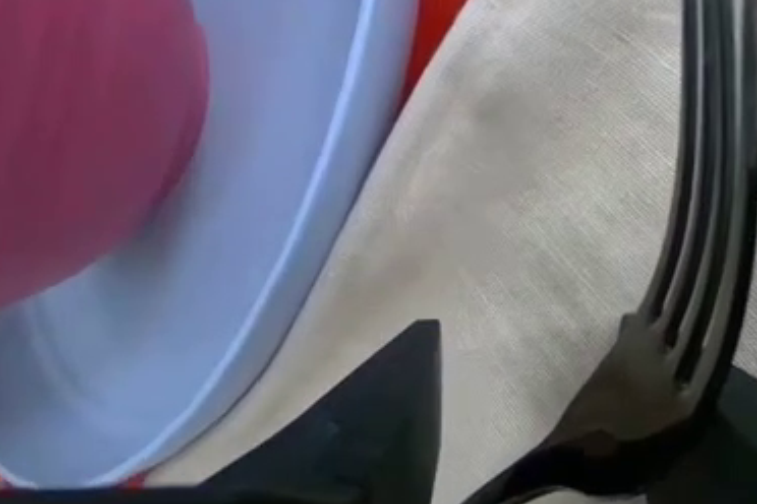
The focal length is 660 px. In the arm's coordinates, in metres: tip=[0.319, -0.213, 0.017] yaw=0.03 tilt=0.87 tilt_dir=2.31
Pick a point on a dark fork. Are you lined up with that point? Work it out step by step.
Dark fork: at (642, 405)
Spot straight below the gripper: (574, 348)
Error right in the image ≈ 0.022 m
Error up in the image ≈ -0.010 m
Image right, in the arm's axes = (cos(yaw), sin(yaw)) = (cos(0.03), sin(0.03)) = (1.000, 0.030)
Image up, in the arm's axes = (-sin(yaw), cos(yaw)) = (-0.030, 1.000)
Move = error right × image right + error up × image up = 0.022 × (1.000, 0.030) + (-0.010) × (-0.030, 1.000) = (0.022, -0.009) m
New position = tip + move = (0.319, -0.213) + (0.022, -0.009) = (0.341, -0.222) m
Length of the move = √(0.022² + (-0.009)²) = 0.024 m
Lined up (within 0.02 m)? 0.024 ≥ 0.02, so no
